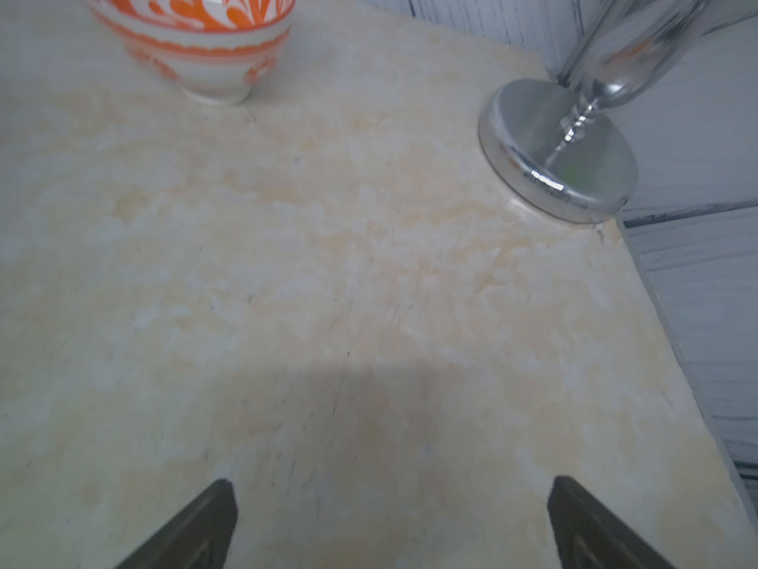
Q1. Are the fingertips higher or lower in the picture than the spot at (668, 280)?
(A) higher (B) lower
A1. B

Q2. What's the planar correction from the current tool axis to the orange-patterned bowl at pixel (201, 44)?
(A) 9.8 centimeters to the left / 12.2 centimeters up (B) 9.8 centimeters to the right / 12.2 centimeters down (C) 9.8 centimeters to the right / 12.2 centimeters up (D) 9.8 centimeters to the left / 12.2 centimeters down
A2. A

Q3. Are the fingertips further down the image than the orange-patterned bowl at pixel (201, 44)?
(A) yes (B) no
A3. A

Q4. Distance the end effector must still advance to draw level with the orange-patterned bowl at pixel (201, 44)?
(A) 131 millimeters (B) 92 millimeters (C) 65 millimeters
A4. A

